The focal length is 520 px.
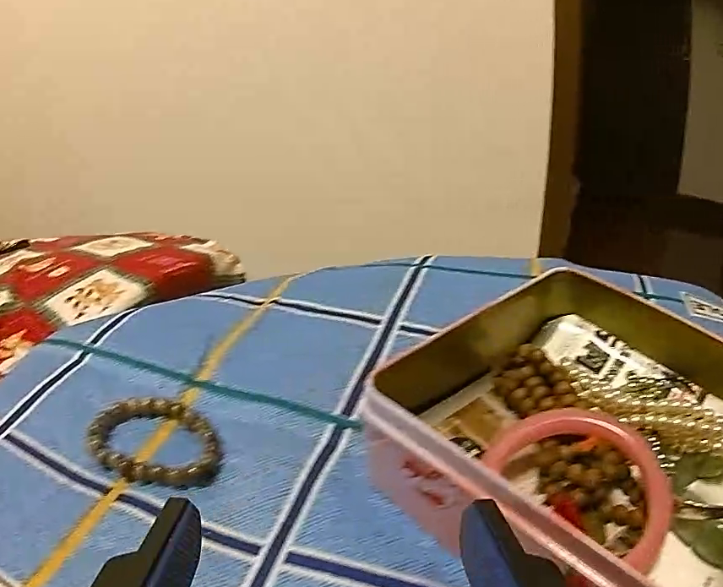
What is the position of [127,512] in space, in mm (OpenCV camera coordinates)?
(-96, 87, 183)

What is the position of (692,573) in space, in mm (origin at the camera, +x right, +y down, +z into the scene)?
(128, 98, 146)

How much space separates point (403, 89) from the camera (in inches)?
46.28

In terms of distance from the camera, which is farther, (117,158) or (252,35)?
(117,158)

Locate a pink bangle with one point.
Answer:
(653, 469)

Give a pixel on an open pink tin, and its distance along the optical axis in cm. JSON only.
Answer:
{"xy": [412, 469], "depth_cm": 17.4}

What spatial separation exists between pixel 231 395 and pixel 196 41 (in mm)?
1227

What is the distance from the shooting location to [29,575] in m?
0.147

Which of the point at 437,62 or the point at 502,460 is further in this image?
the point at 437,62

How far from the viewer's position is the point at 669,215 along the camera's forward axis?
2.577 m

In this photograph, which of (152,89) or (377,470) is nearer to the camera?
(377,470)

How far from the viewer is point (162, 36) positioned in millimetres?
1185

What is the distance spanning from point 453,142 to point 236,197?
587 mm

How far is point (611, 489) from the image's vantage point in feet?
0.595

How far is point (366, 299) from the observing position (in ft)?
1.041

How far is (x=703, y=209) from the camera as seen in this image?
2526 mm

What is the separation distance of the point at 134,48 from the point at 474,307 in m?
1.313

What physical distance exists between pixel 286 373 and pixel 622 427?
16.1 centimetres

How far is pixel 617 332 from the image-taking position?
0.256m
